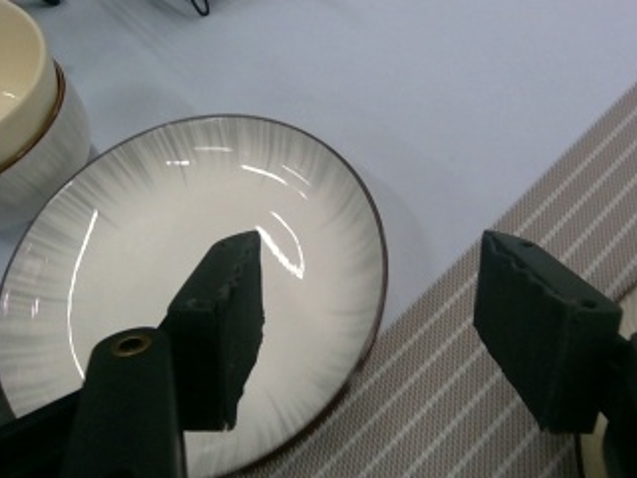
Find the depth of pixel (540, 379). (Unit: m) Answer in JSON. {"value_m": 0.074}
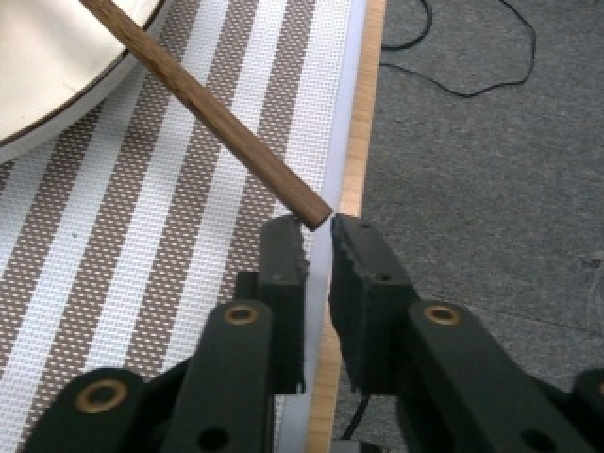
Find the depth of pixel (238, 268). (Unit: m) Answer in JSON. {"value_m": 0.129}
